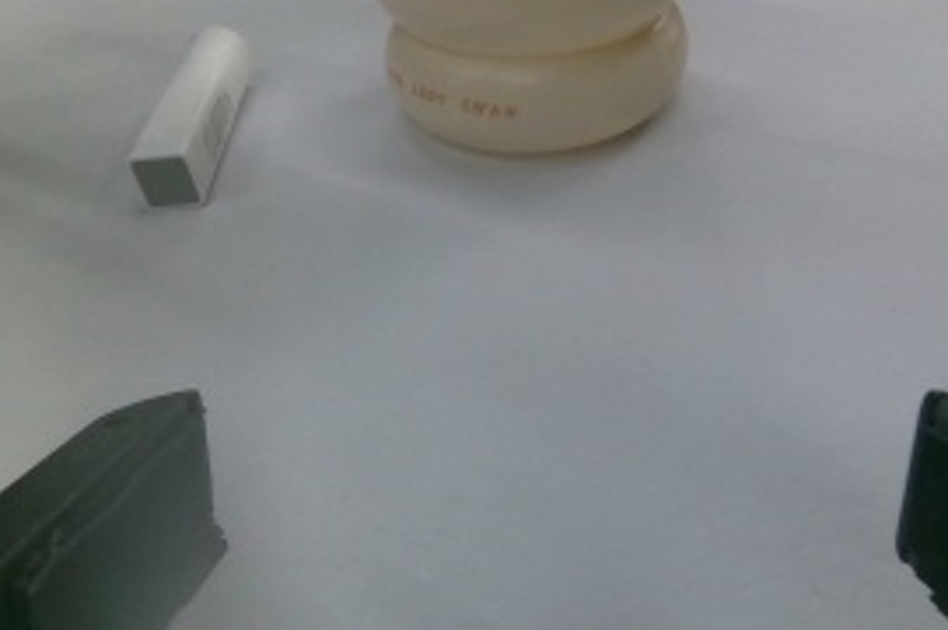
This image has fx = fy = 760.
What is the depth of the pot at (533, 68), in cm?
24.3
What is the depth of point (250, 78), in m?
0.307
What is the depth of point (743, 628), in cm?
13.2
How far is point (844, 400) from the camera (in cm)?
16.6
